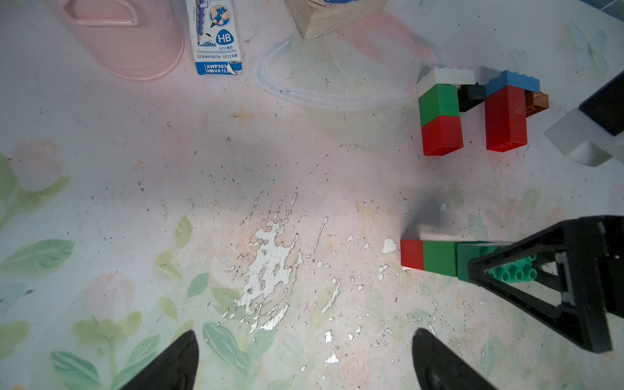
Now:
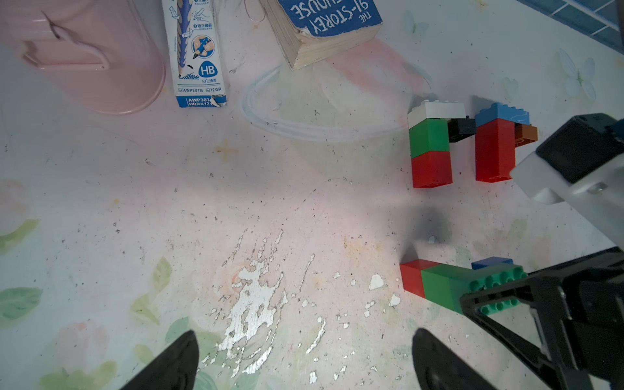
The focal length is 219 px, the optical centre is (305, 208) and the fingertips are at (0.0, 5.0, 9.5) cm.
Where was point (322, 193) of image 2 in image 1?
[334, 158]
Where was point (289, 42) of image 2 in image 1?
[301, 10]
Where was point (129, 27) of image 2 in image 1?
out of view
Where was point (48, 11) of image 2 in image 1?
out of view
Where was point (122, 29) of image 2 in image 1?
out of view
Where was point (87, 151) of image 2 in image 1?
[114, 114]
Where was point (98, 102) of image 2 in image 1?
[125, 65]
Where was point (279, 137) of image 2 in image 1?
[292, 104]
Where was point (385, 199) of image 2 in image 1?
[396, 166]
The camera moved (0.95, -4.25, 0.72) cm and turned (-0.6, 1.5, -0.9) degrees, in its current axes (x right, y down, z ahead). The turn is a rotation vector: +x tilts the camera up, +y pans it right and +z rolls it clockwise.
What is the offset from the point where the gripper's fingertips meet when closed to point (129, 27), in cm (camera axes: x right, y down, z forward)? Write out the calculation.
In image 1: out of view, so can't triangulate
Estimated depth ≈ 16.2 cm
Right of the camera ≈ -13.0 cm
Down from the camera ≈ -12.6 cm
From the fingertips = (right, down, depth) - fingertips = (-13.0, -12.6, 16.2) - (0.0, 5.0, 9.5) = (-13.0, -17.6, 6.7) cm
Would closing now pinch that exact spot? no
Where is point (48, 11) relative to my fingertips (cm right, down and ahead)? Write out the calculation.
In image 1: out of view, so can't triangulate
Estimated depth ≈ 11.9 cm
Right of the camera ≈ -13.9 cm
Down from the camera ≈ -10.1 cm
From the fingertips = (right, down, depth) - fingertips = (-13.9, -10.1, 11.9) - (0.0, 5.0, 9.5) = (-13.9, -15.1, 2.4) cm
Would closing now pinch that exact spot? no
